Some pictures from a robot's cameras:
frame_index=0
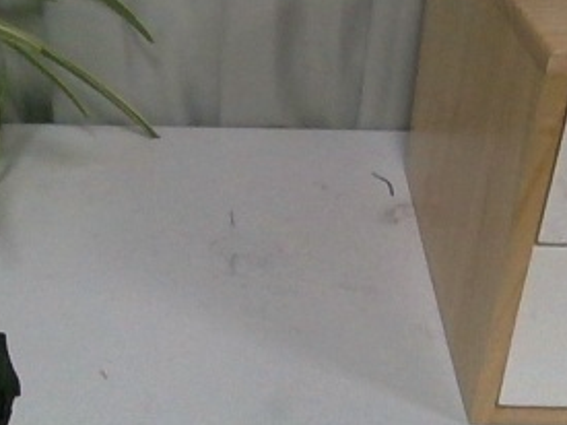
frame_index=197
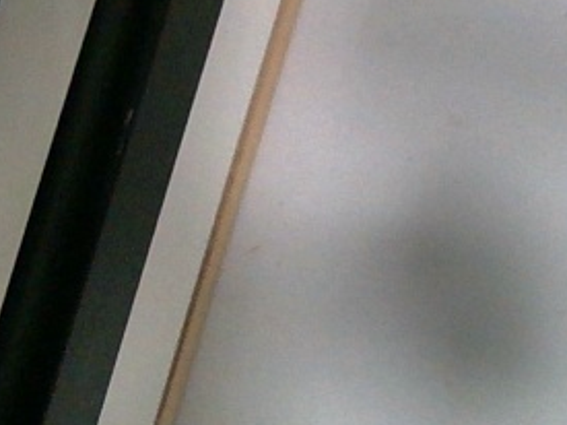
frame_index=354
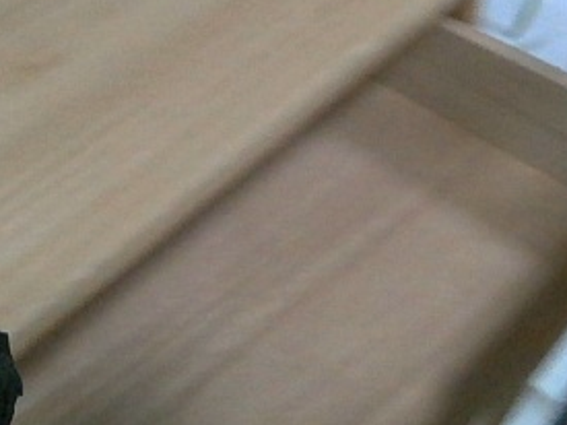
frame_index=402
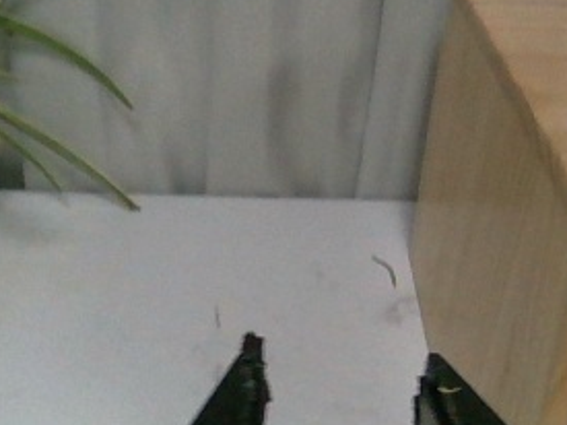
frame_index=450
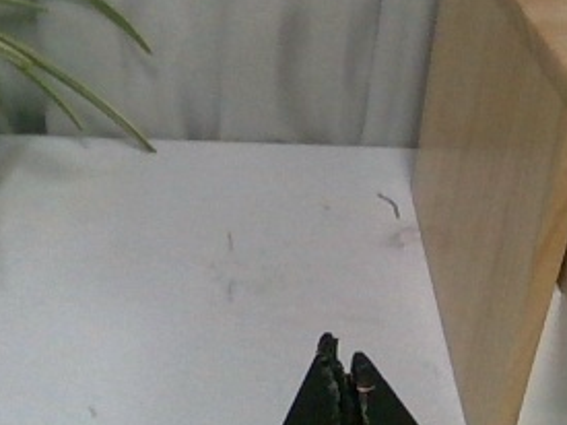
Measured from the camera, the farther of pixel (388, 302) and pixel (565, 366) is pixel (388, 302).
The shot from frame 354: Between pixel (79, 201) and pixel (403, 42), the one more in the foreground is pixel (79, 201).
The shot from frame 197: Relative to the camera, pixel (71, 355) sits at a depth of 80 millimeters.
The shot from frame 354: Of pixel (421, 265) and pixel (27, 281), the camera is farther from pixel (421, 265).
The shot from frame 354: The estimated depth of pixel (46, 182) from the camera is 268 millimeters.
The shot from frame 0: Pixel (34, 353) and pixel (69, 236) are 116 millimeters apart.
